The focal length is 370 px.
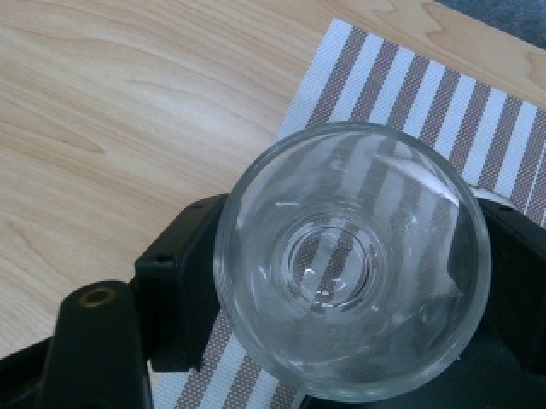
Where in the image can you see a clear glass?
(354,259)

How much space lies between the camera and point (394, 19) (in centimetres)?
24.5

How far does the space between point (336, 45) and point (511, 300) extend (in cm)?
20.8

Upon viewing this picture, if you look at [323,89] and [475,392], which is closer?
[475,392]

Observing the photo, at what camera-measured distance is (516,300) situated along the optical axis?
0.073 m

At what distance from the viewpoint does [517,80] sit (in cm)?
23.5

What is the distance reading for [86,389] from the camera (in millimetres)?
50

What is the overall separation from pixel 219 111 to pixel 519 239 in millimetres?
191

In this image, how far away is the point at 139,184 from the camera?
0.223 metres

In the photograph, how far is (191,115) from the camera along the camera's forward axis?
9.12 inches

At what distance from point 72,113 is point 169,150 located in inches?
2.47

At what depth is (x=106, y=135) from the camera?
0.754 ft

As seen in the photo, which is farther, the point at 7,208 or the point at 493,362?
the point at 7,208

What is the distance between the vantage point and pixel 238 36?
242 millimetres

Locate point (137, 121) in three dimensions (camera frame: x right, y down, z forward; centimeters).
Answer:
(-8.1, -5.0, 23.1)

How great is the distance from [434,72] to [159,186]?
189mm

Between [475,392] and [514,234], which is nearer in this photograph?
[514,234]

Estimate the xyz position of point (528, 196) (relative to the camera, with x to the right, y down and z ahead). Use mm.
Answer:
(161, -5, 219)
